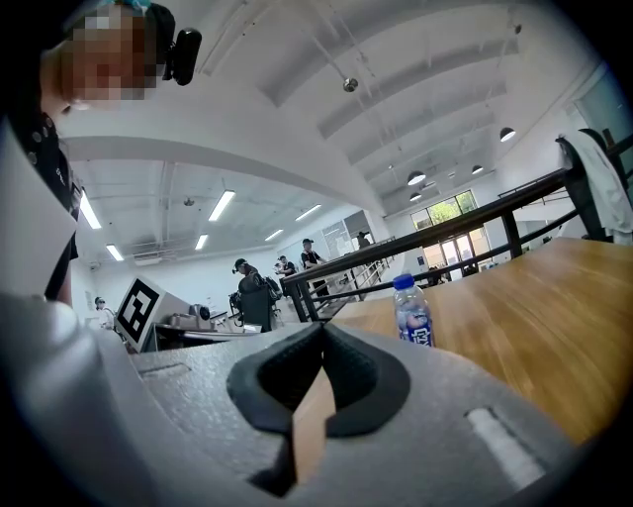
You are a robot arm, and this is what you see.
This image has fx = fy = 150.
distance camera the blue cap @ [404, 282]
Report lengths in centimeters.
25.9 centimeters from the camera.

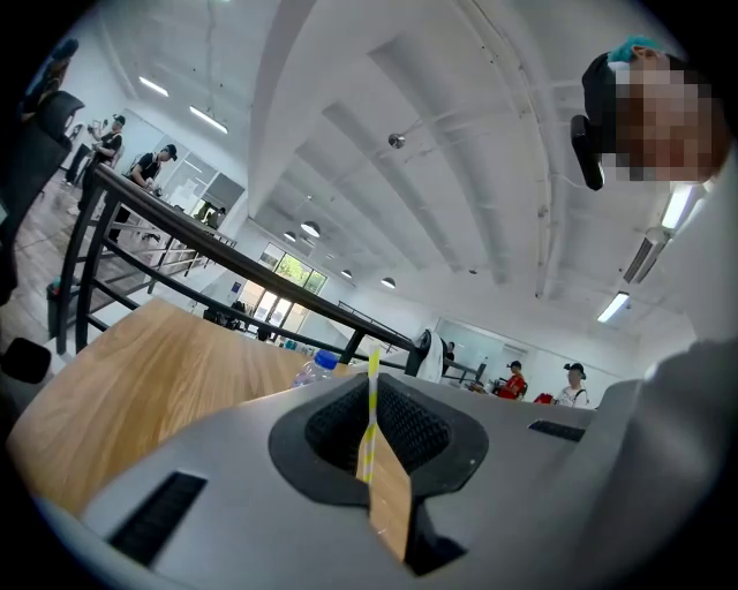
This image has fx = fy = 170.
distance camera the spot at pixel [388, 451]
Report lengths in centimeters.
37.6 centimeters from the camera.

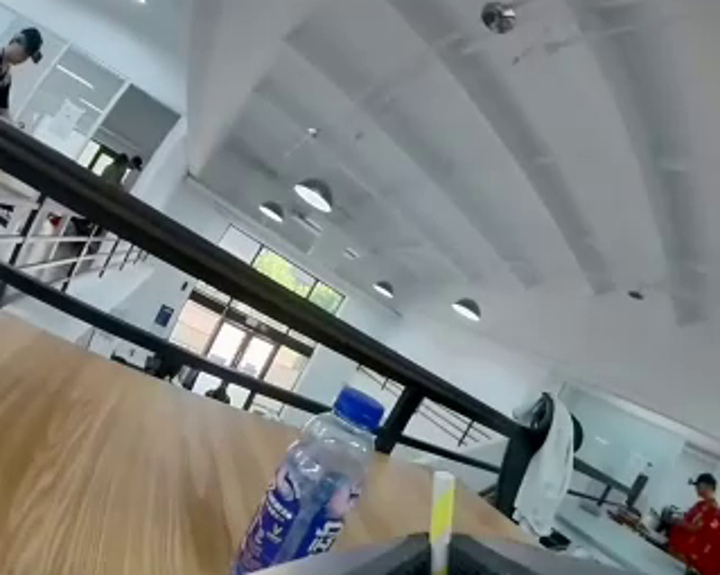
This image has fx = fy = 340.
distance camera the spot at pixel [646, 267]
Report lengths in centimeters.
365.7 centimeters from the camera.

